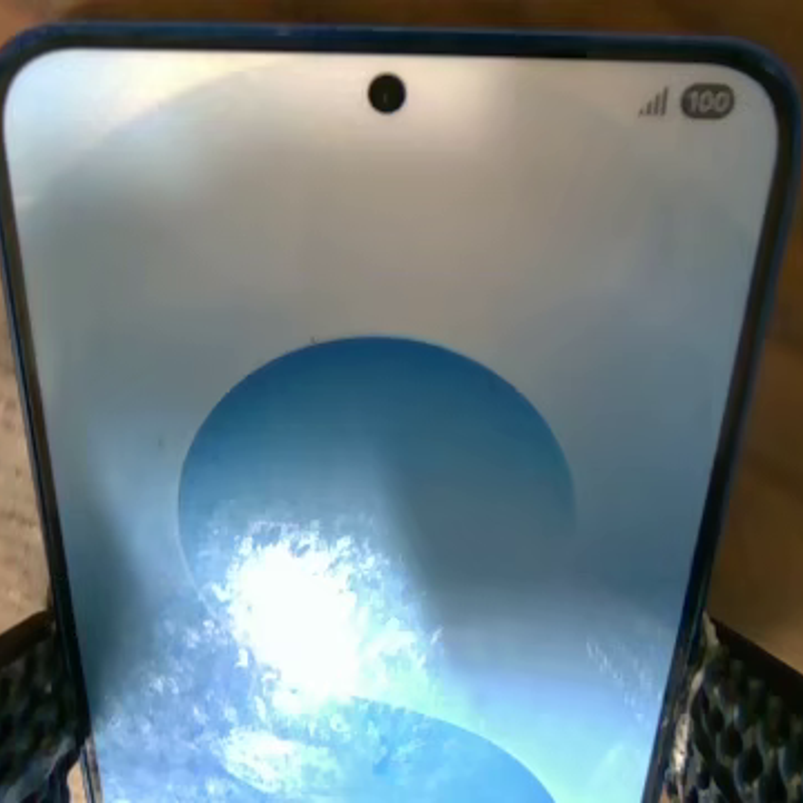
The lateral and vertical move bringing the gripper in line with the phone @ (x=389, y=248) is 0 cm right and 5 cm up.
